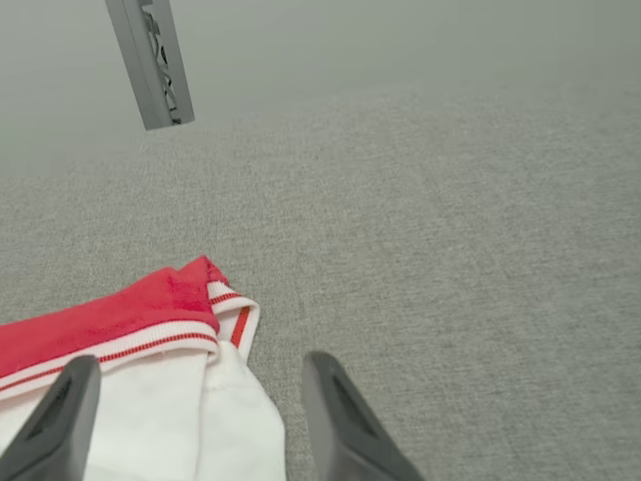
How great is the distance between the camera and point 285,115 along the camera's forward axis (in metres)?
0.327

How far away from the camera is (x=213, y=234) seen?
0.741 feet

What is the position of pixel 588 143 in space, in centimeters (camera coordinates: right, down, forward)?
(12.1, -4.4, 27.4)

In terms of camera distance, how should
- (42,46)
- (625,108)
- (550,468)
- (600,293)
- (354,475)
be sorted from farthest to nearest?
(42,46) > (625,108) > (600,293) > (550,468) > (354,475)

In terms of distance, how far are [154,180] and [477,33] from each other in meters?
0.443

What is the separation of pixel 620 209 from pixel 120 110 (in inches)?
19.67

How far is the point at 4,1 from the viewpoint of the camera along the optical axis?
469mm

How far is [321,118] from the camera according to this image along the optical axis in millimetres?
317

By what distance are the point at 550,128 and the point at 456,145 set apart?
4.7 centimetres

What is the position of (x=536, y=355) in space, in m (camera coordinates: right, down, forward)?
(0.066, 0.036, 0.175)

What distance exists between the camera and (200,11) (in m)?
0.527

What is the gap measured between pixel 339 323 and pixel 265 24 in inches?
17.69

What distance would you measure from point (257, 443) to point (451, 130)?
206 mm

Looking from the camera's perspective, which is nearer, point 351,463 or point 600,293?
point 351,463

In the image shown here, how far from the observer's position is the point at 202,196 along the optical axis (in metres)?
0.252

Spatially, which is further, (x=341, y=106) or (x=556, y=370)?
(x=341, y=106)

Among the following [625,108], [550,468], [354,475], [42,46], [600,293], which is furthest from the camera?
[42,46]

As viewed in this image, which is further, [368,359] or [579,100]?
[579,100]

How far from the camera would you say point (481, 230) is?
222 mm

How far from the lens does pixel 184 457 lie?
13.3cm

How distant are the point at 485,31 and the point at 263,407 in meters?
0.544

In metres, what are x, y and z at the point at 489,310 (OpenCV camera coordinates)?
(0.055, 0.025, 0.189)

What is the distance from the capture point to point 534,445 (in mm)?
152
